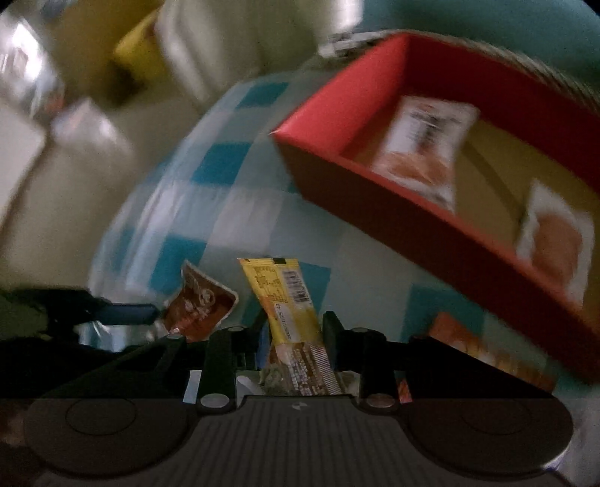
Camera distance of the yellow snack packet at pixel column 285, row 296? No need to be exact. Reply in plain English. 6 inches.
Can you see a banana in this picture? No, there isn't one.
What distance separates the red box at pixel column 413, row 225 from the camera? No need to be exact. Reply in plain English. About 6 inches from the camera.
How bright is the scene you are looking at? The scene is rather dim, with a lot of shadow near the bottom.
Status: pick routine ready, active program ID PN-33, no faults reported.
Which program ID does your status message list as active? The active program ID is PN-33.
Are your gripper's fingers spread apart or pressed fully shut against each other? My fingers are spread apart, with a gap between them.
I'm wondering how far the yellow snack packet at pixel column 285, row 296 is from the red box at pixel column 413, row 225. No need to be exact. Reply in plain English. Around 3 inches, point to point.
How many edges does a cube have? Twelve edges
